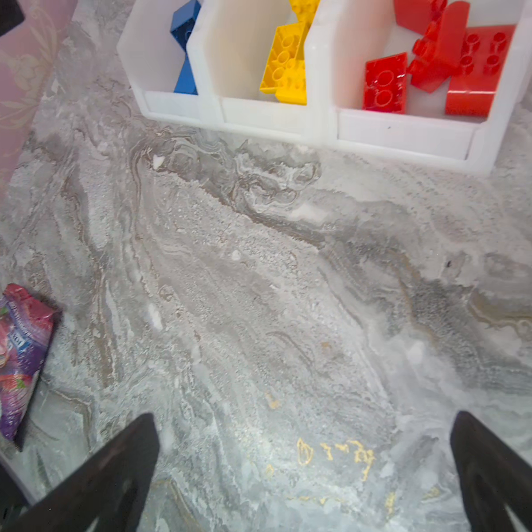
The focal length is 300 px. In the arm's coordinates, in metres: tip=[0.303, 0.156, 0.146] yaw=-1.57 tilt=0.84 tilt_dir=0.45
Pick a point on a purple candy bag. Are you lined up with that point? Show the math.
Purple candy bag: pixel (13, 348)
Going straight down, the gripper lands at: (381, 384)
Error right in the image: about -0.434 m
Error up in the image: about 0.024 m
Image right, in the arm's axes = (cos(yaw), sin(yaw)) = (cos(-1.57), sin(-1.57)) = (0.001, -1.000)
Image up, in the arm's axes = (-sin(yaw), cos(yaw)) = (1.000, 0.001)
Move = error right * image right + error up * image up = -0.434 * (0.001, -1.000) + 0.024 * (1.000, 0.001) = (0.024, 0.434) m
New position = tip + move = (0.303, 0.156) + (0.024, 0.434) = (0.327, 0.590) m
Distance to move = sqrt(0.024^2 + 0.434^2) = 0.435 m
Lined up (within 0.02 m)? 0.435 >= 0.02, so no
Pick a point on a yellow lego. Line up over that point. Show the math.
Yellow lego: pixel (288, 41)
Going straight down, the gripper lands at: (381, 384)
Error right in the image: about -0.059 m
Error up in the image: about 0.286 m
Image right, in the arm's axes = (cos(yaw), sin(yaw)) = (cos(-1.57), sin(-1.57)) = (0.001, -1.000)
Image up, in the arm's axes = (-sin(yaw), cos(yaw)) = (1.000, 0.001)
Move = error right * image right + error up * image up = -0.059 * (0.001, -1.000) + 0.286 * (1.000, 0.001) = (0.286, 0.059) m
New position = tip + move = (0.303, 0.156) + (0.286, 0.059) = (0.589, 0.215) m
Distance to move = sqrt(0.286^2 + 0.059^2) = 0.292 m
Lined up before moving (within 0.02 m)? 0.292 >= 0.02, so no
